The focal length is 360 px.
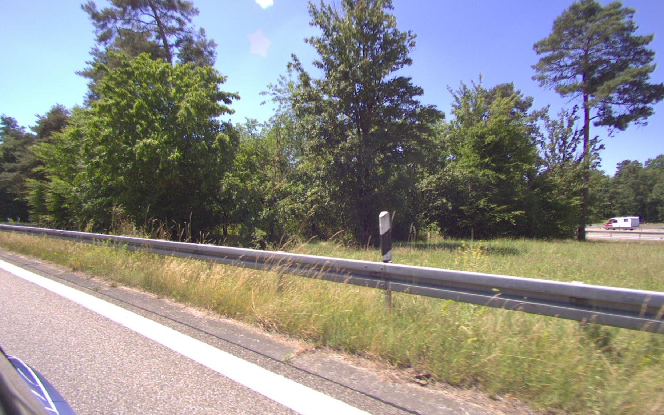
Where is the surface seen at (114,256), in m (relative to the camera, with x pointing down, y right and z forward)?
(1.13, -5.12, 8.48)

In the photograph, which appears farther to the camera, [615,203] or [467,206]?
[615,203]

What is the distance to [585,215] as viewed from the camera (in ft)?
86.5

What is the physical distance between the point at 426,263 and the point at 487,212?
1384 cm

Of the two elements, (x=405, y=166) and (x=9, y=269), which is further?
(x=405, y=166)

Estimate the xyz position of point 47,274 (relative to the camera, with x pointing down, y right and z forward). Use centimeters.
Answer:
(149, -649, 821)

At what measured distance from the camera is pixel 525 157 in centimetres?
2126

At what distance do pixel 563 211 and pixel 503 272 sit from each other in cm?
1793

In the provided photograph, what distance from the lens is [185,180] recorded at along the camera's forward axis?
13.1 metres

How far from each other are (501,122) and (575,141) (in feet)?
38.7

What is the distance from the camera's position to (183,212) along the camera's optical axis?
45.0 ft

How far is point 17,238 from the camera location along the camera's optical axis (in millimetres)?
12934

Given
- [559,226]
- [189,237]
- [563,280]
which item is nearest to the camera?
[563,280]

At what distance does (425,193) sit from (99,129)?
54.2 feet

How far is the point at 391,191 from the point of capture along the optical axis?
49.5 ft

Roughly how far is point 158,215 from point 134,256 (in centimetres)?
527

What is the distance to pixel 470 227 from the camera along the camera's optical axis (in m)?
20.8

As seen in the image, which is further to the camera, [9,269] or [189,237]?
[189,237]

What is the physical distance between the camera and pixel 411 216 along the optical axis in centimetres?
2150

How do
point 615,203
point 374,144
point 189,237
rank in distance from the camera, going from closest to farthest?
point 374,144
point 189,237
point 615,203

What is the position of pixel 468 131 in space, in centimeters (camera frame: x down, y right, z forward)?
(-445, 819, 2179)

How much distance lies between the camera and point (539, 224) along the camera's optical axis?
21636 mm

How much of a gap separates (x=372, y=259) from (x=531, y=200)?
1424 centimetres
